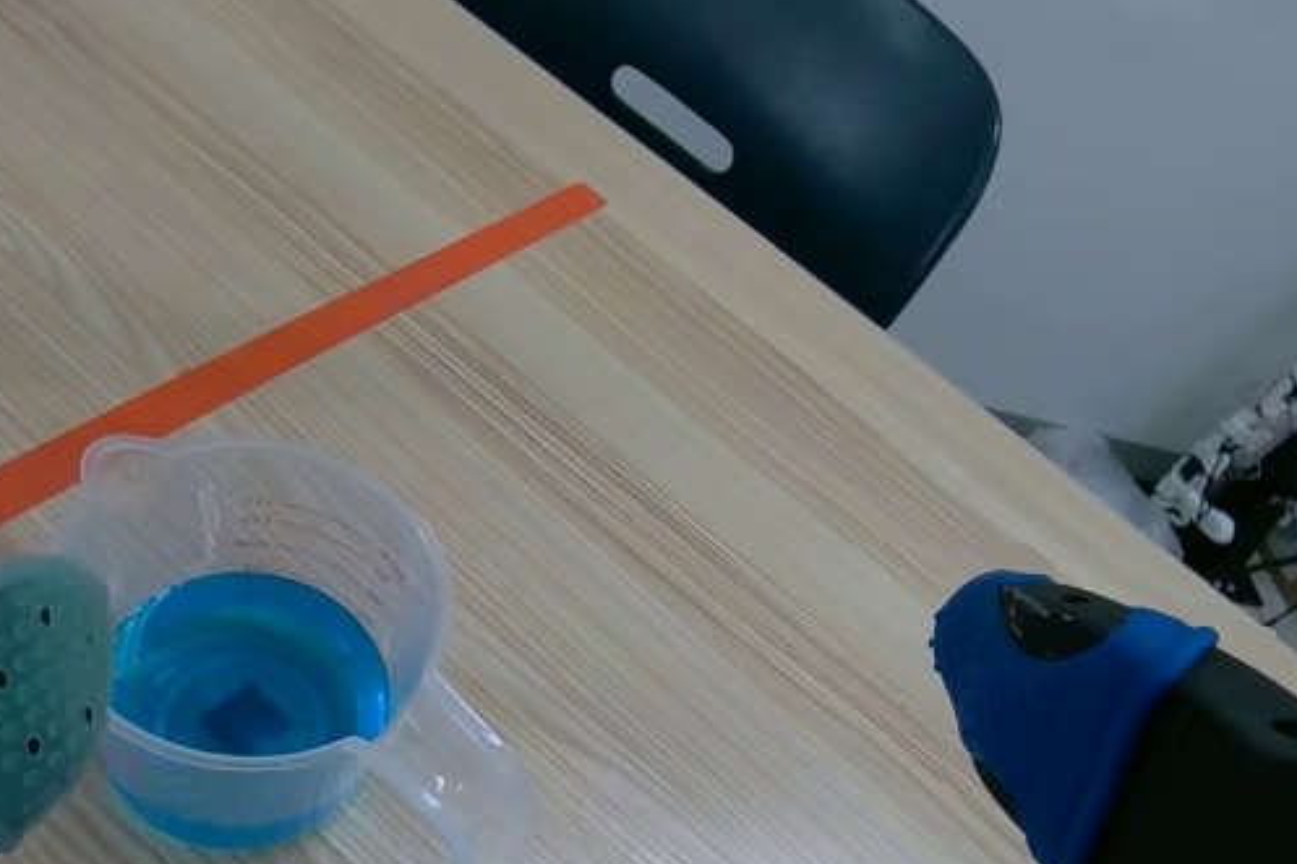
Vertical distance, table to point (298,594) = 43 millimeters
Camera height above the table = 309 millimeters
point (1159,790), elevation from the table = 250 millimeters
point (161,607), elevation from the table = 38 millimeters
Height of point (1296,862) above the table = 261 millimeters
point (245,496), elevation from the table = 72 millimeters
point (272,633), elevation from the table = 33 millimeters
